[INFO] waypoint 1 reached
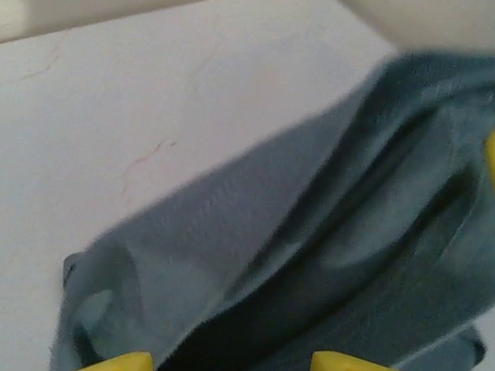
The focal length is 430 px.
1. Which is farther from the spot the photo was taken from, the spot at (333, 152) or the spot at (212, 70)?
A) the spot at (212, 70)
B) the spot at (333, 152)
A) the spot at (212, 70)
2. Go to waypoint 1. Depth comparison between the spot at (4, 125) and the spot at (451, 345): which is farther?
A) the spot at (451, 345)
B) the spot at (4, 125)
B) the spot at (4, 125)
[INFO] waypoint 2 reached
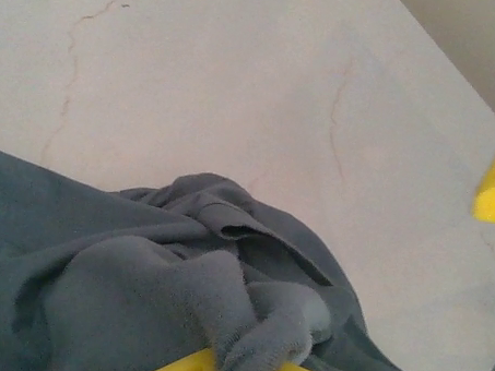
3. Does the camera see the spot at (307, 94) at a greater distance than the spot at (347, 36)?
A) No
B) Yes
A) No
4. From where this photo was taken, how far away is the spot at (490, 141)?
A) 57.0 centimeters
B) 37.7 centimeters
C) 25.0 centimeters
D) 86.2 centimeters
A) 57.0 centimeters
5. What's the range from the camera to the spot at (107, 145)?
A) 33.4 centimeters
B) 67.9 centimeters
A) 33.4 centimeters
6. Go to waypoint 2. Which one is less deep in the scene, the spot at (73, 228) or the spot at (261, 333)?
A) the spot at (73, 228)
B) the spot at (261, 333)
B) the spot at (261, 333)
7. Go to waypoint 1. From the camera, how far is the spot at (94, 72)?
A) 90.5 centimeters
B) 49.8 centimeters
B) 49.8 centimeters
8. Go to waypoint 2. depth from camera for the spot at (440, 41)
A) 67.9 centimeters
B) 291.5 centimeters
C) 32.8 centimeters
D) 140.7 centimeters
A) 67.9 centimeters
